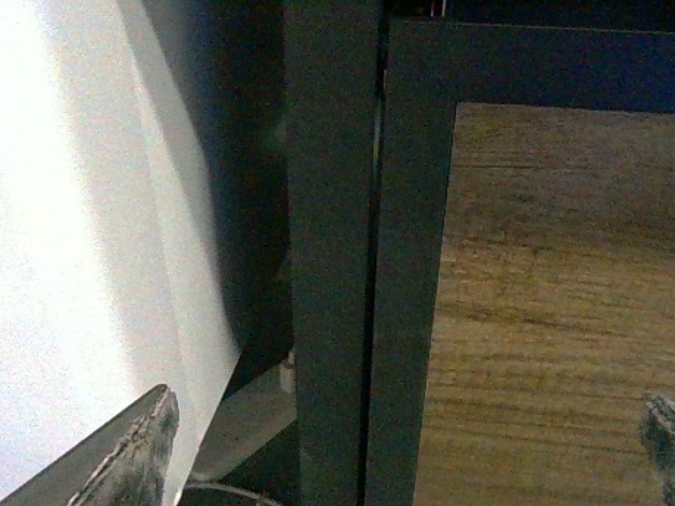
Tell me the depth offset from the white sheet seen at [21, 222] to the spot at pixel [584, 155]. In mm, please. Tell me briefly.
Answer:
40 millimetres, approximately.
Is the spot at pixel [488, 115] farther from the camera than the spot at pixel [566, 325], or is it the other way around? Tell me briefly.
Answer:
The spot at pixel [566, 325] lies farther out.
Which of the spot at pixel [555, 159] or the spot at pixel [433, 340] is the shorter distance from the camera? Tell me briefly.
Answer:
Pretty sure it's the spot at pixel [555, 159].
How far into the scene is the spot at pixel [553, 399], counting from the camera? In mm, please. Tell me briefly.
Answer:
About 284 millimetres.
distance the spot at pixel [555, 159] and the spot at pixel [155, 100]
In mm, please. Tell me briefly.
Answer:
Estimated: 160 millimetres.
